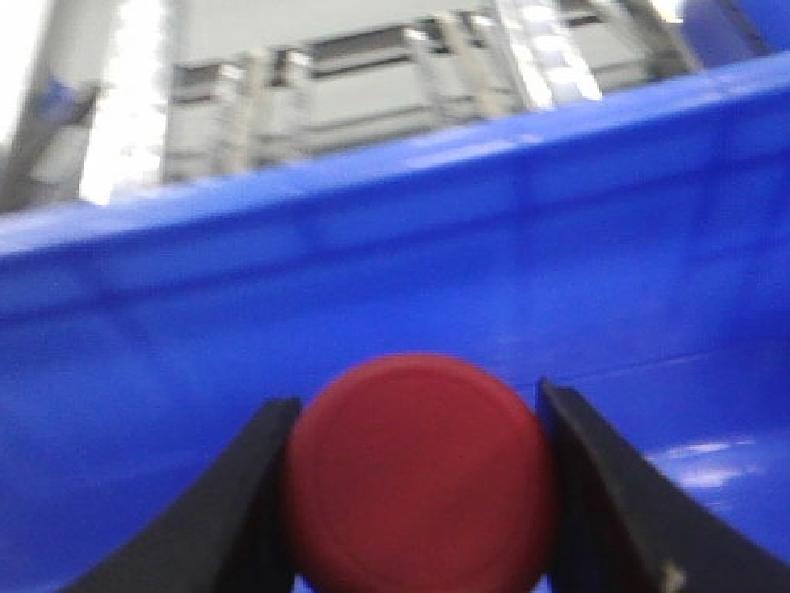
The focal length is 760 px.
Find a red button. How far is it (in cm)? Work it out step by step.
Position in the image: (420, 487)
Endpoints: (283, 493), (555, 493)
Apparent size = 555 - 283 = 272 px
Physical size: about 3.5 cm
Depth = focal length * physical size / apparent size = 760 * 3.5 / 272 = 9.8 cm
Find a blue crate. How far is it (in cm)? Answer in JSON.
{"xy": [680, 249], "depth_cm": 28.8}
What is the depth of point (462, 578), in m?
0.094
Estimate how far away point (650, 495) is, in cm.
8.3
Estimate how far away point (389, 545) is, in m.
0.096
